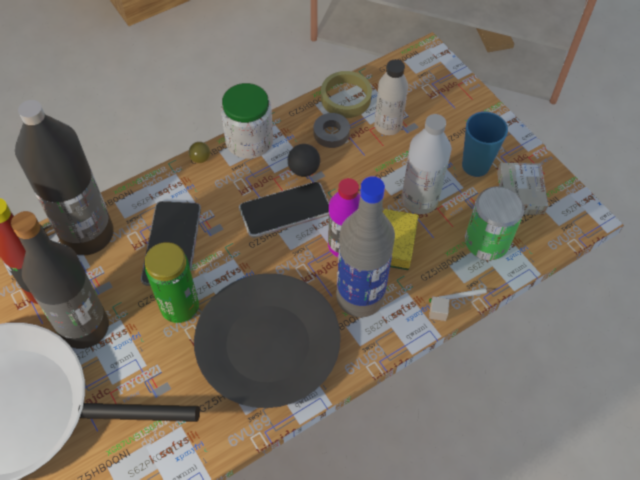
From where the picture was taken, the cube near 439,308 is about 1.2 m away.
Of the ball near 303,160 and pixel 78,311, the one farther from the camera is the ball near 303,160.
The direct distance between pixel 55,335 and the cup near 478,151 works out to 0.7 m.
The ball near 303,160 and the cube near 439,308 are 0.3 m apart.
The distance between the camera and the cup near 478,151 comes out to 1.3 m.
